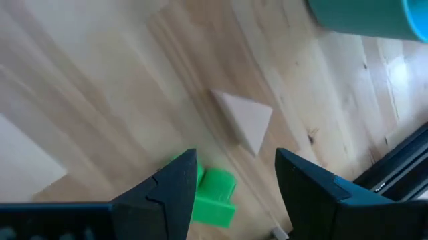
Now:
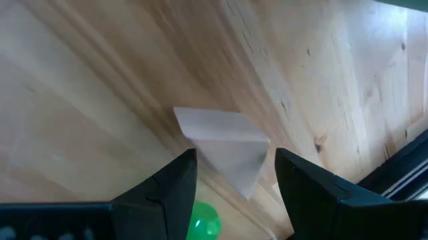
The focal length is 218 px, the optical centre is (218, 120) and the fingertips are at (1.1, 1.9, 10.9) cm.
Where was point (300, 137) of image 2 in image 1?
[295, 126]
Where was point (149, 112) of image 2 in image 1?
[196, 92]
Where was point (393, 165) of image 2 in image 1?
[379, 168]
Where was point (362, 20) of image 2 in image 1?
[331, 45]
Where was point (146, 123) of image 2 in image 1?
[193, 99]
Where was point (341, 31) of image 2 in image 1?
[318, 51]
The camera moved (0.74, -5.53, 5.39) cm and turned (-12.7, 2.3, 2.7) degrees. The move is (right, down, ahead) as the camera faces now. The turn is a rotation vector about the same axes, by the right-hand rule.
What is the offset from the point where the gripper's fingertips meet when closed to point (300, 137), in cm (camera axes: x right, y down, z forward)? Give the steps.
Match in image 1: (295, 126)
Lens distortion: small
Corrected for the turn = (295, 126) rotated by (12.7, -2.3, -2.7) degrees = (286, 74)
Shift in y = 74 - 137 = -63 px
Pixels from centre = 74 - 120 = -46 px
Depth = (focal length * move down - pixels from centre * move ahead) / shift = (218 * (-5.53) - (-46) * 5.39) / (-63) = (-1205.54 - (-247.94)) / (-63) = -957.6 / (-63) = 15.2 cm
Right of the camera = (x - centre x) * depth / focal length = (300 - 218) * 15.2 / 218 = 5.7 cm
Down from the camera = (y - centre y) * depth / focal length = (137 - 120) * 15.2 / 218 = 1.2 cm
Offset = (right, down, depth) - fingertips = (5.7, 1.2, 15.2) - (1.1, 1.9, 10.9) = (4.6, -0.7, 4.3) cm
Between the fingers? no
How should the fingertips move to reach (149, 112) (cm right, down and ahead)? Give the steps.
Match in image 1: (196, 92)
Lens distortion: small
Corrected for the turn = (196, 92) rotated by (12.7, -2.3, -2.7) degrees = (183, 42)
Shift in y = 42 - 112 = -70 px
Pixels from centre = 42 - 120 = -78 px
Depth = (focal length * move down - pixels from centre * move ahead) / shift = (218 * (-5.53) - (-78) * 5.39) / (-70) = (-1205.54 - (-420.42)) / (-70) = -785.12 / (-70) = 11.2 cm
Right of the camera = (x - centre x) * depth / focal length = (149 - 218) * 11.2 / 218 = -3.5 cm
Down from the camera = (y - centre y) * depth / focal length = (112 - 120) * 11.2 / 218 = -0.4 cm
Offset = (right, down, depth) - fingertips = (-3.5, -0.4, 11.2) - (1.1, 1.9, 10.9) = (-4.6, -2.3, 0.3) cm
Between the fingers? no
